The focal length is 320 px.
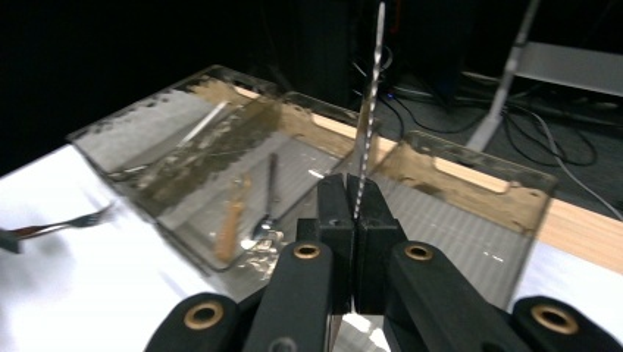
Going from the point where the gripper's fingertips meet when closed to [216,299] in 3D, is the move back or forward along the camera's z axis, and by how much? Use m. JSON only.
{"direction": "back", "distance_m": 0.054}

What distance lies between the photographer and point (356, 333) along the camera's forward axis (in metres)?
0.289

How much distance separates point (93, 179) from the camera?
1.585 ft

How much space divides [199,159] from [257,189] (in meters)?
0.087

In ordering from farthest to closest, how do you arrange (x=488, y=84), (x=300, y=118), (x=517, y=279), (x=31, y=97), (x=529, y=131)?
(x=488, y=84) → (x=529, y=131) → (x=31, y=97) → (x=300, y=118) → (x=517, y=279)

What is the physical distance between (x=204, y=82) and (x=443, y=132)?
133.7 cm

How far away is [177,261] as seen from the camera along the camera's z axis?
362 mm

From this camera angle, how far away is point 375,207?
86 millimetres

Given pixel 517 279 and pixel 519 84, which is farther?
pixel 519 84

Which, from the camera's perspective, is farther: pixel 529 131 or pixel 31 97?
pixel 529 131

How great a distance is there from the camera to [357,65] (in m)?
1.587

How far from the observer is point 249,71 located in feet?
5.135

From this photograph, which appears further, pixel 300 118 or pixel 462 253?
pixel 300 118

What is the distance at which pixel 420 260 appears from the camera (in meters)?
0.067

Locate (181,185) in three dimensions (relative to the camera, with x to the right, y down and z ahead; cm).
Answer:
(-16.9, 1.2, 41.4)

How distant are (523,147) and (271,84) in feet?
4.689

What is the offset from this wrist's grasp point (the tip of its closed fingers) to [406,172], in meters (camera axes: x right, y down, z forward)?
(0.114, -0.012, 0.302)

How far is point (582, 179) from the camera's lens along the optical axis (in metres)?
1.305

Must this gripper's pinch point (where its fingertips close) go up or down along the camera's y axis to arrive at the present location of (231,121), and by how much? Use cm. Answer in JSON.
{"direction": "up", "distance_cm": 8.3}

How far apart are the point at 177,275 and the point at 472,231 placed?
1.088 feet

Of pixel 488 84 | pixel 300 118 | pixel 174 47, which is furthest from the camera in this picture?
pixel 488 84

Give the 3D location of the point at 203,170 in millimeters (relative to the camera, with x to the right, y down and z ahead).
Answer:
(-146, -7, 432)

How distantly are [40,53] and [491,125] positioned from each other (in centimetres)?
171.2

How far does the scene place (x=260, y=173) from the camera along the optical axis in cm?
45.6

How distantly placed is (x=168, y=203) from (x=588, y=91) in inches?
80.38

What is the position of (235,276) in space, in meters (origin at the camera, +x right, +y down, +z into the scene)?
(-0.067, 0.089, 0.282)

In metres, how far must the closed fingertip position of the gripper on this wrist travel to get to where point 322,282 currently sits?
0.054
